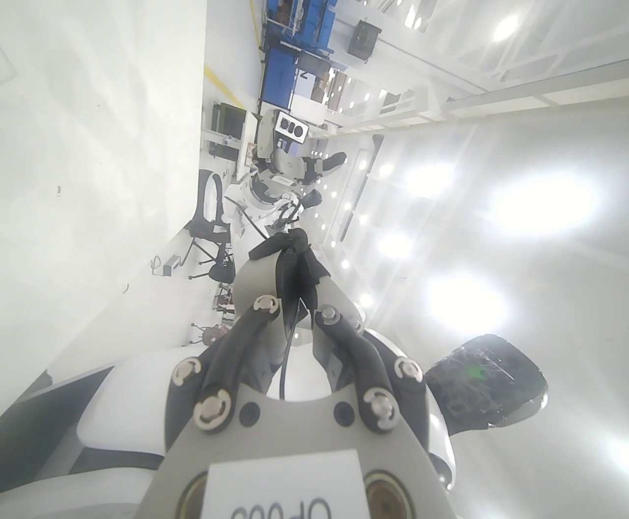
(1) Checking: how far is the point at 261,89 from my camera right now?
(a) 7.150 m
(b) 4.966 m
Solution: b
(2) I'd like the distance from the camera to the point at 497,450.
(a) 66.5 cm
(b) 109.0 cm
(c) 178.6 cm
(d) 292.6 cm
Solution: d
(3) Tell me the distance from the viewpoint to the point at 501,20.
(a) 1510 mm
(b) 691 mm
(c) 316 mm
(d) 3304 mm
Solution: d
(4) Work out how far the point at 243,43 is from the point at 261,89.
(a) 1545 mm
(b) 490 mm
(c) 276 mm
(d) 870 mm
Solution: a
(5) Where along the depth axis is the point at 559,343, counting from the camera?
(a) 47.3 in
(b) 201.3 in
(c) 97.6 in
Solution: c
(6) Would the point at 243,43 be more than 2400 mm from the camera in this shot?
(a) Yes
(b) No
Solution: a
